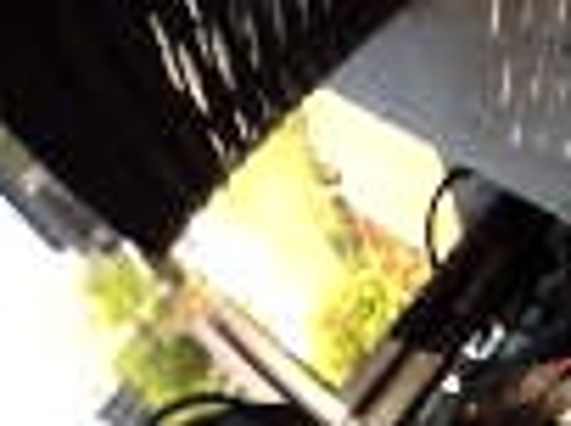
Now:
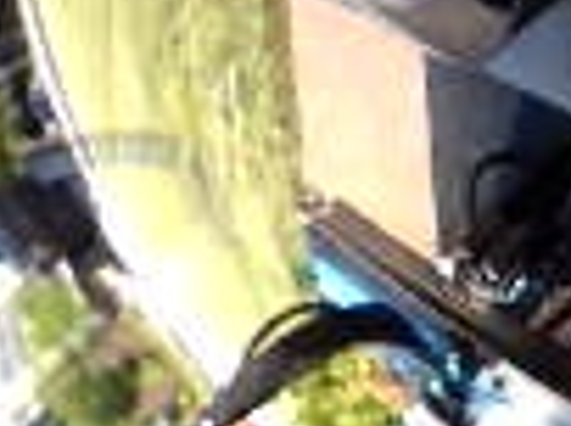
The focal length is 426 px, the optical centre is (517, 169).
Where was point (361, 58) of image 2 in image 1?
hidden
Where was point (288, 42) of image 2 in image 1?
hidden
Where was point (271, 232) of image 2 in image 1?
[301, 204]
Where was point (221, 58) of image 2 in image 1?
hidden
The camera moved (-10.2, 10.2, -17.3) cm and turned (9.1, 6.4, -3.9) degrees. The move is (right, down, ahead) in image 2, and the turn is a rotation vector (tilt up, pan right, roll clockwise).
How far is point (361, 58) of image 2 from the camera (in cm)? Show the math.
Match in image 1: hidden, so can't triangulate
Depth by eye ≈ 130.7 cm
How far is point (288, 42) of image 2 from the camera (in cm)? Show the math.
Match in image 1: hidden, so can't triangulate
Depth by eye ≈ 147.5 cm
